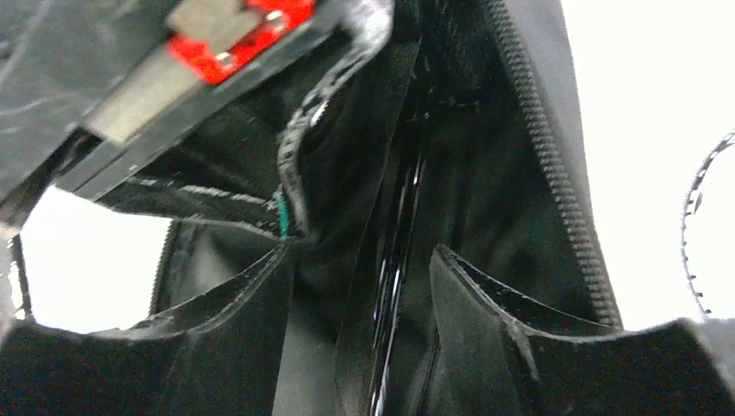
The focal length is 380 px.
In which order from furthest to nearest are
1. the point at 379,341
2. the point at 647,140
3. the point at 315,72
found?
the point at 647,140 > the point at 379,341 > the point at 315,72

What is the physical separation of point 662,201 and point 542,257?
0.356 ft

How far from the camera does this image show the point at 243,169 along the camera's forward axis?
110 millimetres

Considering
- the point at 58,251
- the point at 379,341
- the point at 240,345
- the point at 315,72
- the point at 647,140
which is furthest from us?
the point at 647,140

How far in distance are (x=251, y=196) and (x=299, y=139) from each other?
0.049m

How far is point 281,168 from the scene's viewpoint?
3.75 inches

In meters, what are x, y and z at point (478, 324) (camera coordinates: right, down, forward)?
(0.026, 0.026, 0.085)

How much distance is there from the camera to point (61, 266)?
0.244m

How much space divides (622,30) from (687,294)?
208 millimetres

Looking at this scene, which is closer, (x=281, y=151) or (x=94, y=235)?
(x=281, y=151)

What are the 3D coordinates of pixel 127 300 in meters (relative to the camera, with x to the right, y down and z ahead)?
(-0.153, 0.058, 0.239)

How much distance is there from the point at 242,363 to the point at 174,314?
1.8 cm

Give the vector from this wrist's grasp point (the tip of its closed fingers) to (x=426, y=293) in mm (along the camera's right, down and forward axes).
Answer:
(40, 36, 86)

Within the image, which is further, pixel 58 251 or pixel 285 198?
pixel 58 251

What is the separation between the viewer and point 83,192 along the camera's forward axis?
0.306 feet

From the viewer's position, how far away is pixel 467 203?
25.1cm

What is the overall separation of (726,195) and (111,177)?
1.171 feet

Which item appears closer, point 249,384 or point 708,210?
point 249,384

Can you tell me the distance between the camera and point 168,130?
6.1 cm

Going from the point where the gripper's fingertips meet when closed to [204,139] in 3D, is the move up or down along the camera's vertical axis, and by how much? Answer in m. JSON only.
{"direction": "up", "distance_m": 0.034}

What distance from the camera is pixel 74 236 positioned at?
25.0 cm

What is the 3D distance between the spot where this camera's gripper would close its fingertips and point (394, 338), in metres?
0.099

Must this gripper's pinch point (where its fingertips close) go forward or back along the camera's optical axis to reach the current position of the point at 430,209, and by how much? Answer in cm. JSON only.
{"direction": "forward", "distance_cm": 9.8}

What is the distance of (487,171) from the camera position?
0.825 feet

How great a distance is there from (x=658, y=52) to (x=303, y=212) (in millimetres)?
326

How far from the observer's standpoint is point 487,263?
24.0cm

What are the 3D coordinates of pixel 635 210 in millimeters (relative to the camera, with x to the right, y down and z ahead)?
(188, 1, 258)
